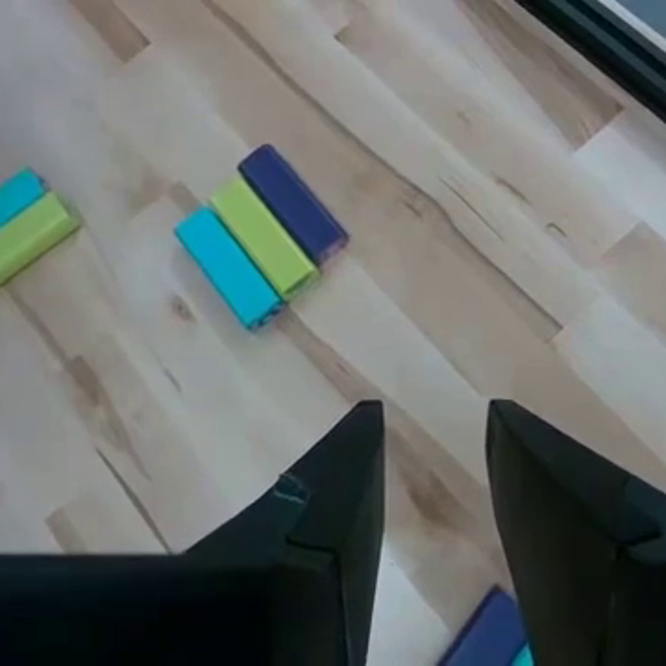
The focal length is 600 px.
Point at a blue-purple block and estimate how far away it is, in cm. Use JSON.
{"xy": [491, 641], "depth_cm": 27.3}
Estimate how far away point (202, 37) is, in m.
0.39
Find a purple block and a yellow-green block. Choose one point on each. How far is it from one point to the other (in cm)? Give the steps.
Purple block: pixel (302, 213), depth ≈ 33.5 cm
Yellow-green block: pixel (43, 224), depth ≈ 35.2 cm
Gap in the image plane ≈ 15.5 cm
Depth gap = 35.2 - 33.5 = 1.7 cm
Straight-line distance = √(gap in the image plane² + depth gap²) = √(15.5² + 1.7²) = 15.6 cm
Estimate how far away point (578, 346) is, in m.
0.31
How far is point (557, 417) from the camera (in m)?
0.31
